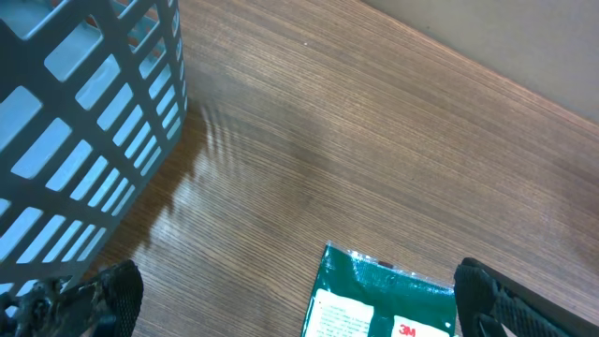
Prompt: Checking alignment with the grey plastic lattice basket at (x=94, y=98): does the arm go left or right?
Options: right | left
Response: left

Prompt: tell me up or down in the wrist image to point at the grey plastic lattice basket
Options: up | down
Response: up

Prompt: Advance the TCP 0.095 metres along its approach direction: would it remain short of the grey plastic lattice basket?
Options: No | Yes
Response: No

